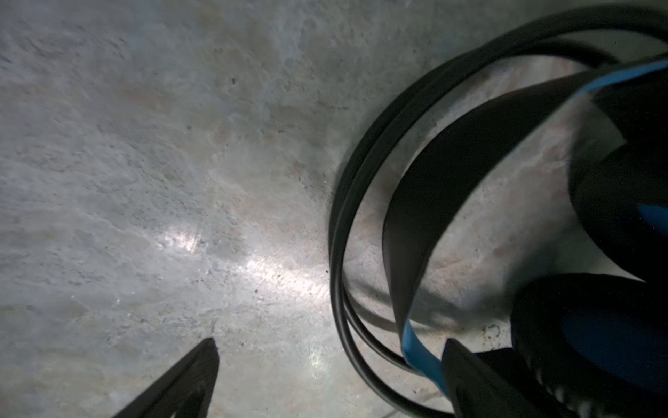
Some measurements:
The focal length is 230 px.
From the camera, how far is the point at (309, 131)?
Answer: 10.6 centimeters.
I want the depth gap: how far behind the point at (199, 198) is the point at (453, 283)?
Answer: 4.4 centimeters.
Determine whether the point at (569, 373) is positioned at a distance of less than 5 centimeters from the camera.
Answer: Nope.
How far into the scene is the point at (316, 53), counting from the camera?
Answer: 9.6 centimeters.
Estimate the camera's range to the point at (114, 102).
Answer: 9.1 centimeters.
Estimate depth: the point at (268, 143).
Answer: 10.5 centimeters.
